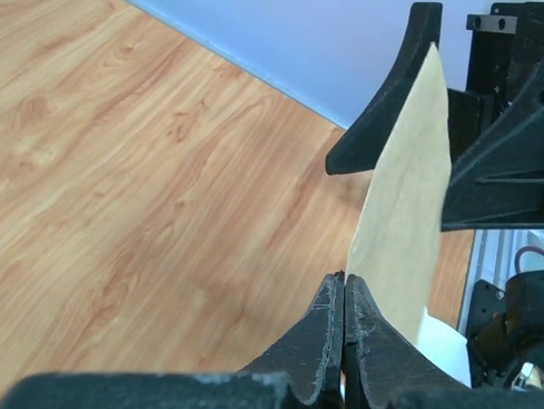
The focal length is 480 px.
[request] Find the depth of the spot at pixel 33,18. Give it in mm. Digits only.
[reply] 671
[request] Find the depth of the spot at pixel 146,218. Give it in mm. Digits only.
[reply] 548
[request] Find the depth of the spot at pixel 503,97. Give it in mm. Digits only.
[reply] 263
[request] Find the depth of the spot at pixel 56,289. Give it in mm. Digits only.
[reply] 478
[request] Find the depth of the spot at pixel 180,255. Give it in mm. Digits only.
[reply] 534
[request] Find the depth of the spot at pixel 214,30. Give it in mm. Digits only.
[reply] 804
